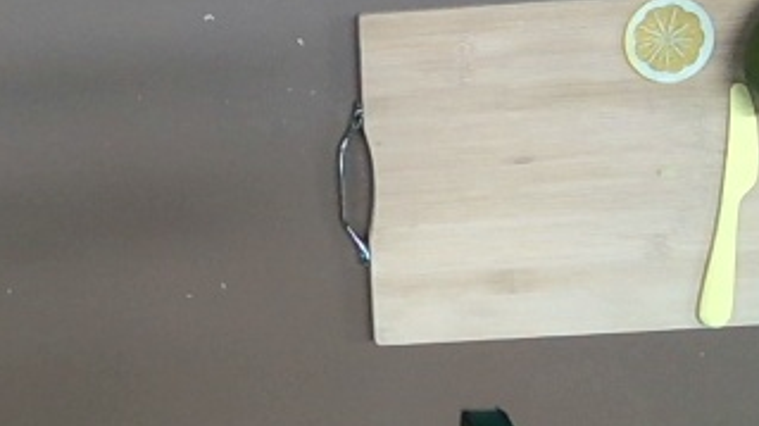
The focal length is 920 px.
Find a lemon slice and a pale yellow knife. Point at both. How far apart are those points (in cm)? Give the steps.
Lemon slice: at (667, 39), depth ≈ 61.0 cm
Pale yellow knife: at (741, 160), depth ≈ 62.3 cm
Difference across the image ≈ 10.0 cm
Depth difference = 62.3 − 61.0 = 1.3 cm
Total distance = √(difference across the image² + depth difference²) = √(10.0² + 1.3²) = 10.1 cm
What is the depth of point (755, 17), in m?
0.608
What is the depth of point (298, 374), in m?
0.670
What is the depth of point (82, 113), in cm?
63.9
